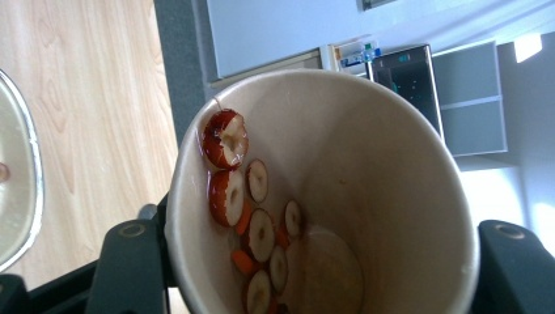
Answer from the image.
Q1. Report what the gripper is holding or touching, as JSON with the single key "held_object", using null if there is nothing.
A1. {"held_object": "white cup"}

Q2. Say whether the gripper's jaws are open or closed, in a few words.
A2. Open, with jaws spread apart

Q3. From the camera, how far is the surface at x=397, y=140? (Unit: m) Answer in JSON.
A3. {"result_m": 0.090}

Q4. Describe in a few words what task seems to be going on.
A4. Moving or pouring a cup of sliced food

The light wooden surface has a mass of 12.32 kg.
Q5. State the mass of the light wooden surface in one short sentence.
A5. The light wooden surface has a mass of 12.32 kg.

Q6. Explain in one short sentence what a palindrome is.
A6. A palindrome is a word or phrase that reads the same forwards and backwards.

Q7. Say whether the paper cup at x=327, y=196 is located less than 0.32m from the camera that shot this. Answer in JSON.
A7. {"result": true}

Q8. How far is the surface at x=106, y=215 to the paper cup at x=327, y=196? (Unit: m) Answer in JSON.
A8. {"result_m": 0.337}

